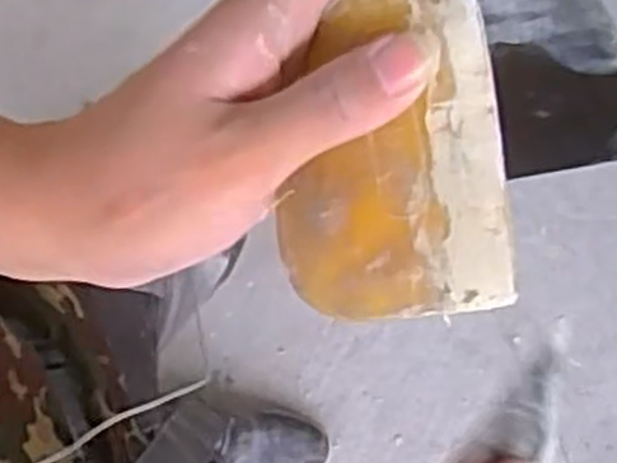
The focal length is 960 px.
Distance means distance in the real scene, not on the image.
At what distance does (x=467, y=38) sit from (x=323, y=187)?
0.060 m

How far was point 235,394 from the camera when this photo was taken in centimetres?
130.3

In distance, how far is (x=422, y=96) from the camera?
274mm

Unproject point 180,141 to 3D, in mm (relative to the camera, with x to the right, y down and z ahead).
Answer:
(-35, -25, 264)

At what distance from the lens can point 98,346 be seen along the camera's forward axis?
1.758 feet

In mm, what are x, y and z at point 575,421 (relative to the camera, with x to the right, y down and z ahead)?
(351, 249, 1265)

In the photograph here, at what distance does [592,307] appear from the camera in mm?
1305

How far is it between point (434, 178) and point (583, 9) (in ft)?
0.242

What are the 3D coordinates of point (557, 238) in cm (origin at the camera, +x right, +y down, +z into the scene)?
(34.7, 1.0, 132.6)

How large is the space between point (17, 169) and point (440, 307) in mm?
127

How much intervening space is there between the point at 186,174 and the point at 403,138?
6.4cm

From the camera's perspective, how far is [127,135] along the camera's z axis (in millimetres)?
268

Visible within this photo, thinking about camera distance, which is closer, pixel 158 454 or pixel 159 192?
pixel 159 192

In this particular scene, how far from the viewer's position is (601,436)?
125.2 centimetres

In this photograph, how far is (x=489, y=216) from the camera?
272mm

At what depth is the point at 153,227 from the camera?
26.7 centimetres

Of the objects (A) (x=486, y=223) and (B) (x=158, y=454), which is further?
(B) (x=158, y=454)

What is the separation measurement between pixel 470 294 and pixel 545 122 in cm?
5.9

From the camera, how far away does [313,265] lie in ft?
0.914

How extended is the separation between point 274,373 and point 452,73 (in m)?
1.071
